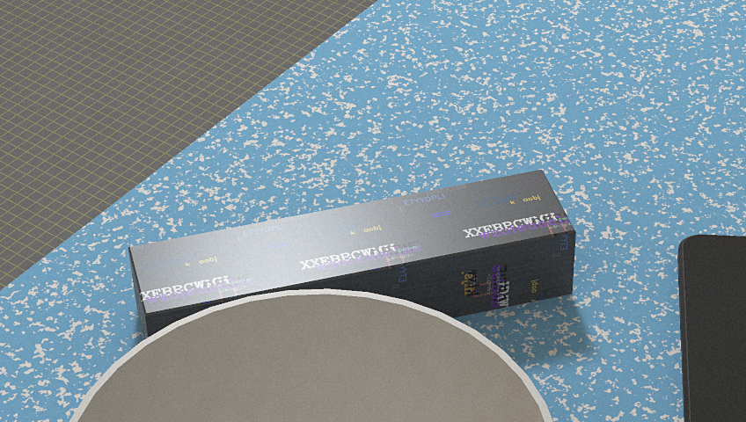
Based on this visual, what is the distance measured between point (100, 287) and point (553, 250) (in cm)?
20.0

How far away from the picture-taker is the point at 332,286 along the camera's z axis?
0.758 meters

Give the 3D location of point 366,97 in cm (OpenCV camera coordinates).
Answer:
(-0.3, -5.7, 91.3)

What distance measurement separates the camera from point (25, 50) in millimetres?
2065

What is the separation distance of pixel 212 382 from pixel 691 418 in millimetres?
191

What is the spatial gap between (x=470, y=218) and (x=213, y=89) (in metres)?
1.243

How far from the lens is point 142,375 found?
70.6 centimetres

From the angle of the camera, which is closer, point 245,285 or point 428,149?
point 245,285

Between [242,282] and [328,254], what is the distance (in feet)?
0.128

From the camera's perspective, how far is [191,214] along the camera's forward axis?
2.778 feet

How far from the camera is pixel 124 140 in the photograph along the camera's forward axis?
1933mm

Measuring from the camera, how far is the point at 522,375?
685 mm

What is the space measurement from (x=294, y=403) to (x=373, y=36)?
0.281 meters

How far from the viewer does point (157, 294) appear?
2.462 feet

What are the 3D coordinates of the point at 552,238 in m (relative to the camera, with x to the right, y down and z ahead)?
(0.076, 0.012, 0.774)

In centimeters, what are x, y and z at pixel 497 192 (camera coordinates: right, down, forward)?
(5.4, -0.8, 79.5)

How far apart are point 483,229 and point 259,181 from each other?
0.441 feet

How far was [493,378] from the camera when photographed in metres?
0.701

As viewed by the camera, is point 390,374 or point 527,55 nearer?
point 390,374

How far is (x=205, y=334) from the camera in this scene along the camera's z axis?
28.31 inches

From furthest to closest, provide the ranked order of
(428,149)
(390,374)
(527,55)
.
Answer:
(527,55), (428,149), (390,374)

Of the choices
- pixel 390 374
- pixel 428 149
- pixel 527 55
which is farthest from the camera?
pixel 527 55

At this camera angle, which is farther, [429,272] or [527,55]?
[527,55]
